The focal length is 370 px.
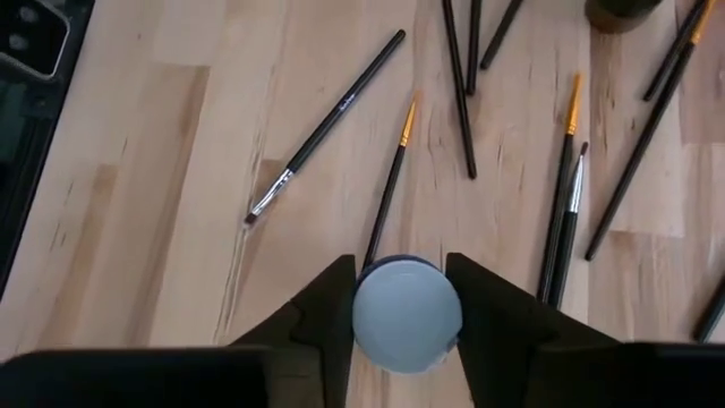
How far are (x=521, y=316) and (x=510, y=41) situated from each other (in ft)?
0.621

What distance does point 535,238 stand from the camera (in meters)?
0.184

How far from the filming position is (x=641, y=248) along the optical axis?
17.8 cm

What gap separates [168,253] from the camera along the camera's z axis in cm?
20.4

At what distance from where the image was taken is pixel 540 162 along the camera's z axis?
0.192 meters

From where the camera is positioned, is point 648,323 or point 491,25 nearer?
point 648,323

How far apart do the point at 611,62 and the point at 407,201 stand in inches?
5.34

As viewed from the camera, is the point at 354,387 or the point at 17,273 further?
the point at 17,273

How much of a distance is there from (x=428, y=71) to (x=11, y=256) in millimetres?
266

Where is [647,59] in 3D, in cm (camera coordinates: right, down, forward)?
(15.1, -7.9, 19.7)

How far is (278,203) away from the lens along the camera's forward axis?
203 millimetres

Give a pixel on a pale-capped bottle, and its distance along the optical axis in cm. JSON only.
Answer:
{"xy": [407, 312], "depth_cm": 8.9}

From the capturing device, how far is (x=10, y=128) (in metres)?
0.226

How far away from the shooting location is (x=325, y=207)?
0.655ft

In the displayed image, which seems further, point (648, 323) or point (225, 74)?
point (225, 74)

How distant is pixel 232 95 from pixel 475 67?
14.3cm

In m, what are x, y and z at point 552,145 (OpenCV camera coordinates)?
(0.097, -0.031, 0.193)

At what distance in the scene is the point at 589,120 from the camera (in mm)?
194
